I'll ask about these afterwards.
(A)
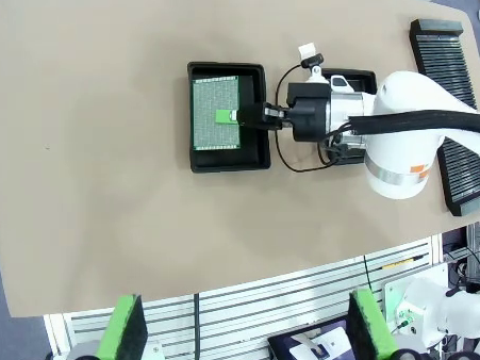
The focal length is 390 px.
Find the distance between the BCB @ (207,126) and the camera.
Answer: About 62.4 centimetres
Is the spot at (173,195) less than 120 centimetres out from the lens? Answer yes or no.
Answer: Yes
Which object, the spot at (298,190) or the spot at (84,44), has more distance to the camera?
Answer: The spot at (298,190)
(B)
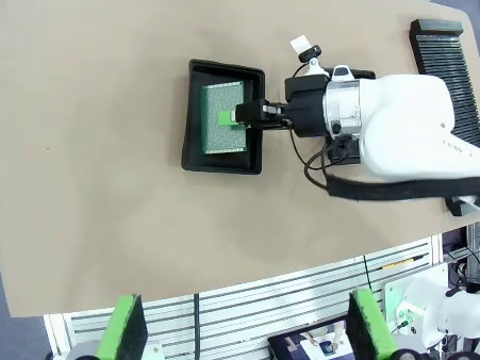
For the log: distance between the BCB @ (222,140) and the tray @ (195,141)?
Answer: About 4.7 centimetres
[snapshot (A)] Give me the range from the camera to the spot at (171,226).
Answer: About 63.8 centimetres
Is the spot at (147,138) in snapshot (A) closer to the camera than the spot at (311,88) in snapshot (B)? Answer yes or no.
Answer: No
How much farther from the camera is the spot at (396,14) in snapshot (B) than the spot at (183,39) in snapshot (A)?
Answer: 16.2 centimetres
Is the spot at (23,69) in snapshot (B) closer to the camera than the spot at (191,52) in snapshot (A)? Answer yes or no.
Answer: Yes
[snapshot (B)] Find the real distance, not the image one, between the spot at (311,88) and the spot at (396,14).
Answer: About 46.9 centimetres
